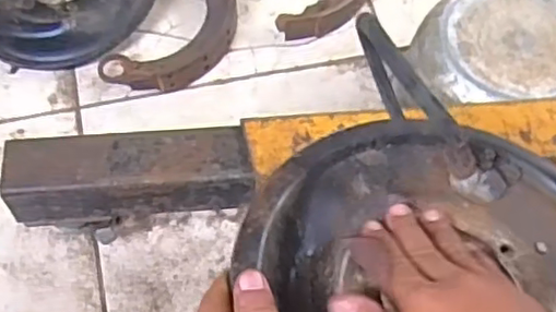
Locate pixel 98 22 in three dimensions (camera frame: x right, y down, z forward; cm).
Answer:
(-22.5, -16.5, 87.8)

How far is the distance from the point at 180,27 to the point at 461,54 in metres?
0.366

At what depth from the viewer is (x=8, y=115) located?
2.814 ft

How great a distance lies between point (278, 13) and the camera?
0.937 meters

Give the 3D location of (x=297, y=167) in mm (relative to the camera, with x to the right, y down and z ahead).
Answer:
(12, 9, 467)

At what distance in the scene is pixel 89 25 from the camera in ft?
2.862

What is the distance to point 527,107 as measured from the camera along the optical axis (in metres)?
0.681

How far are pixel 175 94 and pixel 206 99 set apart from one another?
4.0 cm

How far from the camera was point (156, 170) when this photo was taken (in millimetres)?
635

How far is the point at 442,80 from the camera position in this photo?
0.762 metres

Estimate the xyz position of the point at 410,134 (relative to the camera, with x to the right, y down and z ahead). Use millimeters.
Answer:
(92, -14, 503)

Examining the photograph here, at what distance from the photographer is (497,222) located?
0.481 m

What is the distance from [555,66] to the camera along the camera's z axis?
29.94 inches

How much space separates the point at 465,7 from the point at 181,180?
0.384m

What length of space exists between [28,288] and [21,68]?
0.303 meters

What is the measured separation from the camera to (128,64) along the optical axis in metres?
0.872
